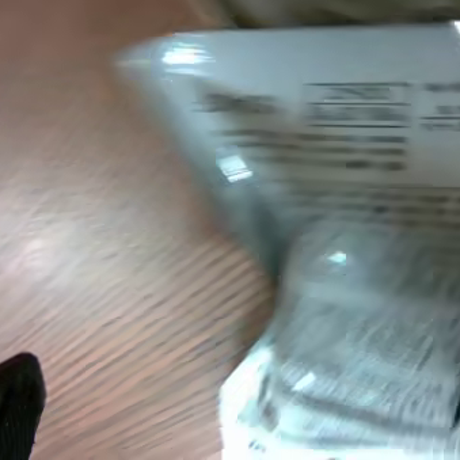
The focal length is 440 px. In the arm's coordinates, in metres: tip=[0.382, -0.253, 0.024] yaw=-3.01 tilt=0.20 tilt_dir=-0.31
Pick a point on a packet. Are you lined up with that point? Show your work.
Packet: pixel (414, 154)
Spot straight below the gripper: (272, 310)
Gap right in the image ≈ 0.031 m
Gap up in the image ≈ 0.044 m
Image right, in the arm's axes = (cos(yaw), sin(yaw)) = (cos(-3.01), sin(-3.01)) = (-0.991, -0.131)
Image up, in the arm's axes = (-sin(yaw), cos(yaw)) = (0.131, -0.991)
Move = gap right * image right + gap up * image up = 0.031 * (-0.991, -0.131) + 0.044 * (0.131, -0.991) = (-0.025, -0.048) m
Goal = tip + move = (0.382, -0.253) + (-0.025, -0.048) = (0.357, -0.301) m
Distance to move = sqrt((-0.025)^2 + (-0.048)^2) = 0.054 m
Lined up (within 0.02 m)? 0.054 >= 0.02, so no
